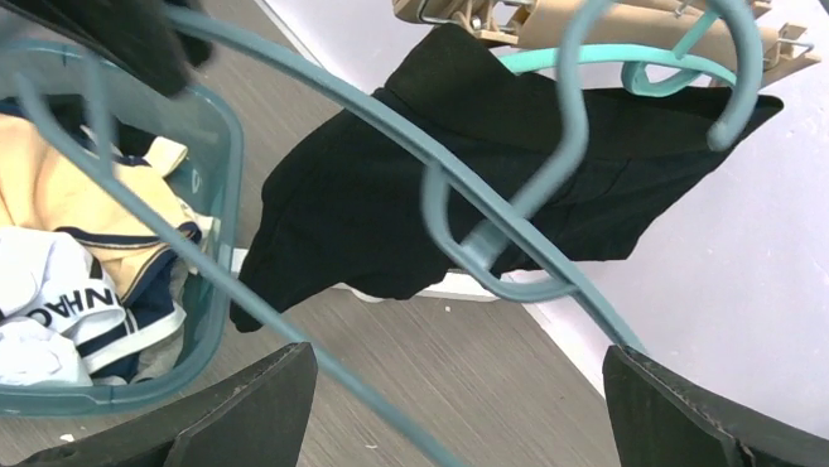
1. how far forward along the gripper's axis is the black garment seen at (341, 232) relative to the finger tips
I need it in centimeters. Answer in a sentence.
The along-axis distance from the fingertips to the black garment seen at (341, 232) works out to 12 centimeters.
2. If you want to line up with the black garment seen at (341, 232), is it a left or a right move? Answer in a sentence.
In the photo, the black garment seen at (341, 232) is found to the left of the gripper.
